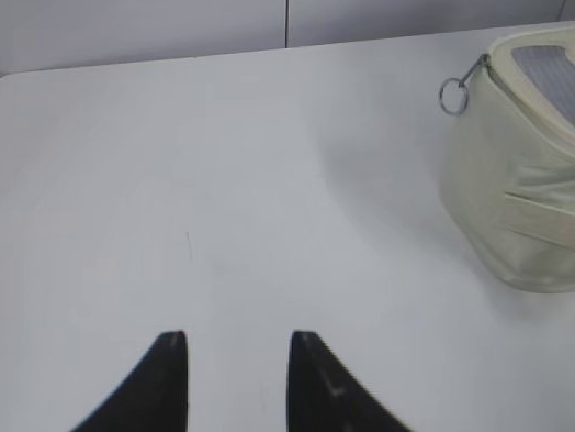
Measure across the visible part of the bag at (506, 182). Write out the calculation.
True size ≈ 18.8 cm
Edges: (506, 36), (506, 283)
Size in pixels = 283 - 36 = 247 px
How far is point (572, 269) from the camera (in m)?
0.393
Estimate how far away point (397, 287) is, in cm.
43.4
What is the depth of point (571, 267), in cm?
39.1
